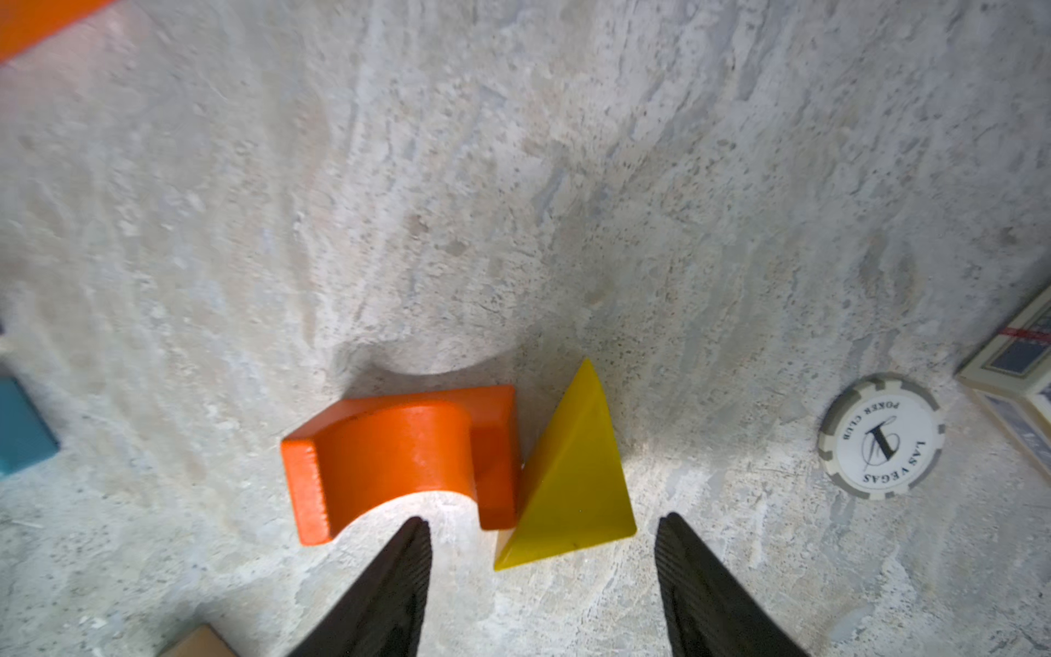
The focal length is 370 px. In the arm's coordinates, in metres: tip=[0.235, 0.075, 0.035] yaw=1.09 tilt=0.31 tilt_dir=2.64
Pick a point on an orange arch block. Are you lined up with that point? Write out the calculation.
Orange arch block: pixel (381, 448)
Spot straight below the gripper: (532, 532)
Gap right in the picture ≈ -0.042 m
Gap up in the picture ≈ 0.016 m
Picture right, in the arm's axes = (cos(yaw), sin(yaw)) = (cos(1.09), sin(1.09)) = (0.462, 0.887)
Picture up, in the arm's axes = (-sin(yaw), cos(yaw)) = (-0.887, 0.462)
Move = gap right · picture right + gap up · picture up = -0.042 · (0.462, 0.887) + 0.016 · (-0.887, 0.462) = (-0.034, -0.030) m
Target = tip + move = (0.235, 0.075) + (-0.034, -0.030) = (0.201, 0.045) m
Length of the move = √((-0.034)² + (-0.030)²) = 0.045 m
Lined up (within 0.02 m)? 0.045 ≥ 0.02, so no
